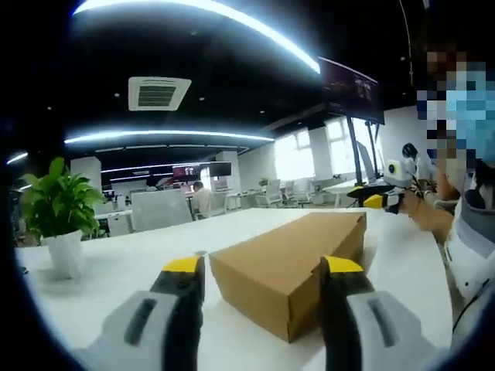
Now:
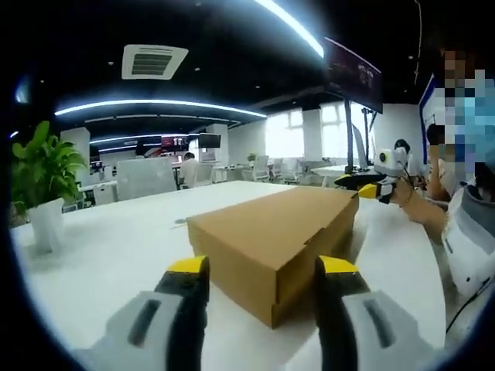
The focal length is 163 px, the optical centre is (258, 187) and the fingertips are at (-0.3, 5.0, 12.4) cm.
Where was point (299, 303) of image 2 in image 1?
[310, 319]
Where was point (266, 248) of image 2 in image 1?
[280, 274]
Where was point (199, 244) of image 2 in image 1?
[223, 276]
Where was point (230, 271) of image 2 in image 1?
[250, 299]
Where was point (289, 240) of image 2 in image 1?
[302, 265]
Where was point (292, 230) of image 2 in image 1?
[305, 255]
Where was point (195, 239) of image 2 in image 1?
[216, 271]
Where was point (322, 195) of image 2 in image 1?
[333, 219]
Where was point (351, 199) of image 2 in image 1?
[358, 222]
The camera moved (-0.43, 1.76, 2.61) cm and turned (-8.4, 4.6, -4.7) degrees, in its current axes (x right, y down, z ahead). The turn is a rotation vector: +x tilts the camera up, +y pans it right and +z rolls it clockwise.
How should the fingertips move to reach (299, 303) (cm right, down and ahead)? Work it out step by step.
In image 1: (310, 319)
Lens distortion: too large to triangulate
Depth by eye ≈ 15.5 cm
Right of the camera ≈ 4.9 cm
Down from the camera ≈ 13.9 cm
From the fingertips = (right, down, depth) − fingertips = (4.9, 13.9, 15.5) − (-0.3, 5.0, 12.4) = (5.2, 8.9, 3.1) cm
Would closing now pinch that exact spot? no
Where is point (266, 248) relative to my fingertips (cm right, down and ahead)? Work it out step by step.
In image 1: (280, 274)
Lens distortion: too large to triangulate
Depth by eye ≈ 13.0 cm
Right of the camera ≈ 0.6 cm
Down from the camera ≈ 5.1 cm
From the fingertips = (right, down, depth) − fingertips = (0.6, 5.1, 13.0) − (-0.3, 5.0, 12.4) = (0.9, 0.1, 0.6) cm
Would closing now pinch that exact spot? maybe
